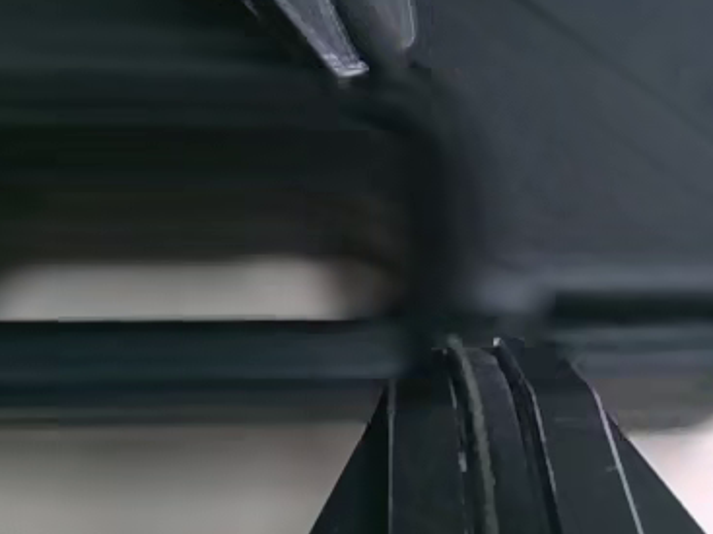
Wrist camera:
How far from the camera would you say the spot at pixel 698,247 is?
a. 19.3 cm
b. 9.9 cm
b. 9.9 cm

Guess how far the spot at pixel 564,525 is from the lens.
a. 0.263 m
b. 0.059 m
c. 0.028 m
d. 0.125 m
b. 0.059 m

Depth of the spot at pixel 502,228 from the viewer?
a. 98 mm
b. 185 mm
a. 98 mm

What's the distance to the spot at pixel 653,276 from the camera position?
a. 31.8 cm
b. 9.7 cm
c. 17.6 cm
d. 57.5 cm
b. 9.7 cm

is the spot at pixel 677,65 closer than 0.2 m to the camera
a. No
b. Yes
b. Yes

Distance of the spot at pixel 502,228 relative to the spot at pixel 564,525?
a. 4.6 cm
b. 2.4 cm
a. 4.6 cm

